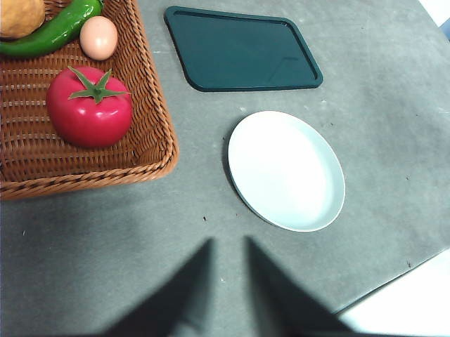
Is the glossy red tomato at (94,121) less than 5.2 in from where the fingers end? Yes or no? No
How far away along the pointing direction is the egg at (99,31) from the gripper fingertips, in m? Roughly 0.311 m ahead of the tips.
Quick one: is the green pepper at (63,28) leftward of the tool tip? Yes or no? Yes
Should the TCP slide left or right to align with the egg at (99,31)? Left, no doubt.
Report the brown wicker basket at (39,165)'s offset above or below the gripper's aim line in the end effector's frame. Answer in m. Move the gripper 0.040 m down.
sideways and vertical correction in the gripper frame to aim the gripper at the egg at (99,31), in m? You'd move 0.157 m left and 0.091 m up.
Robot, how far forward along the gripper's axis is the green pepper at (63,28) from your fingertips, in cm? Approximately 31.0 cm.
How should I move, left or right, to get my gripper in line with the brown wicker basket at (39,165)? Should be left.
